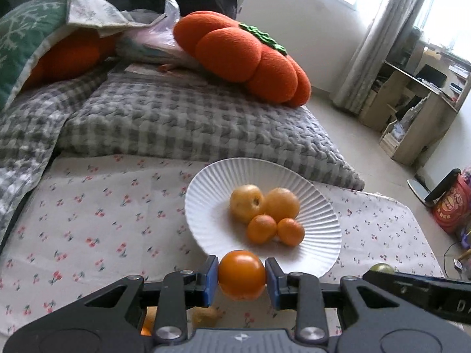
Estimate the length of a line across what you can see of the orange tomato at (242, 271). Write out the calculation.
True size ≈ 3.1 cm
Edges: (242, 250), (242, 300)
Apparent size = 300 - 250 = 50 px
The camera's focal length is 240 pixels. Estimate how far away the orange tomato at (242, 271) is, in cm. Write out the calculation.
Distance = focal length · true size / apparent size = 240 · 3.1 / 50 = 14.9 cm
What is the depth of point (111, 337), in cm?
5.3
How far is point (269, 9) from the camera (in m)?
1.641
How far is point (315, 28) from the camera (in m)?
1.751
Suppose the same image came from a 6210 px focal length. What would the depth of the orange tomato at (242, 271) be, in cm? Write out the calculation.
Distance = focal length · true size / apparent size = 6210 · 3.1 / 50 = 385.0 cm
